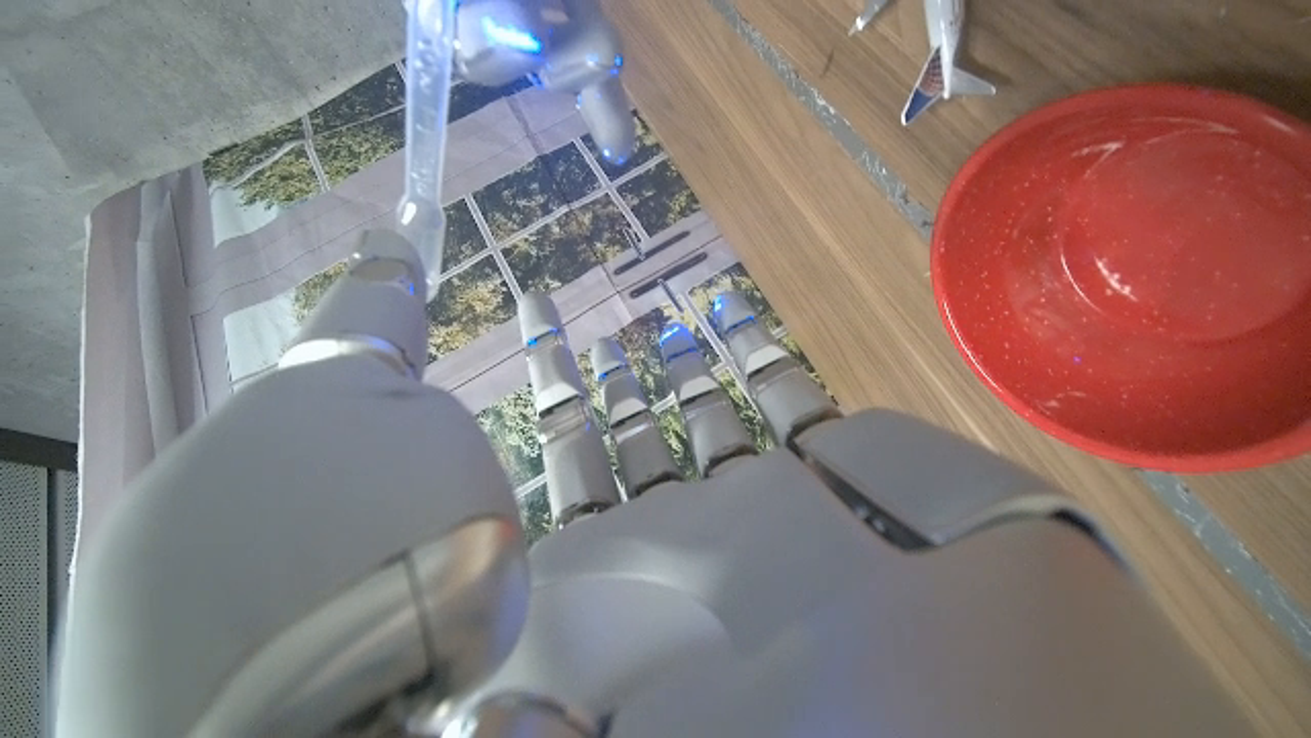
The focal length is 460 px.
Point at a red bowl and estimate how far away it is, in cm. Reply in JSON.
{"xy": [1121, 232], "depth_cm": 22.8}
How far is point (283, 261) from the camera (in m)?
0.710
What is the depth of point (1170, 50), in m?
0.189
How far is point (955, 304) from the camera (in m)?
0.279
